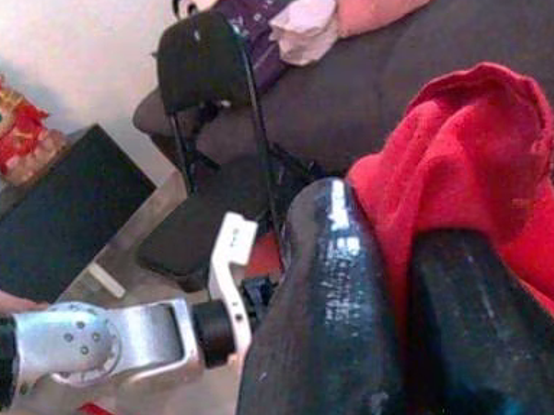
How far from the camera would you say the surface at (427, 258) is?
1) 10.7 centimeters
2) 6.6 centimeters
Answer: 2)
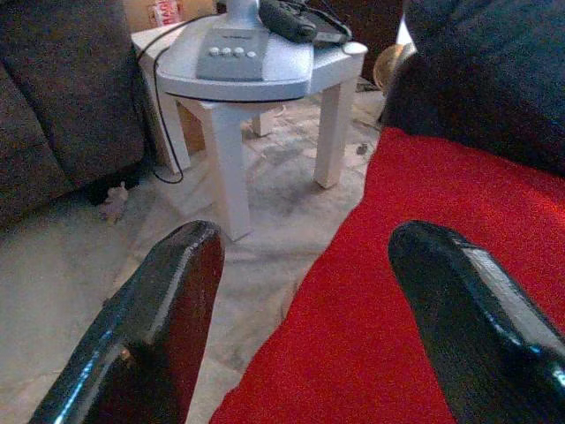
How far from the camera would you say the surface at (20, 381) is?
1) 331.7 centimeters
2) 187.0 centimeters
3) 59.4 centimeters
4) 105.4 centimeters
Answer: 3)
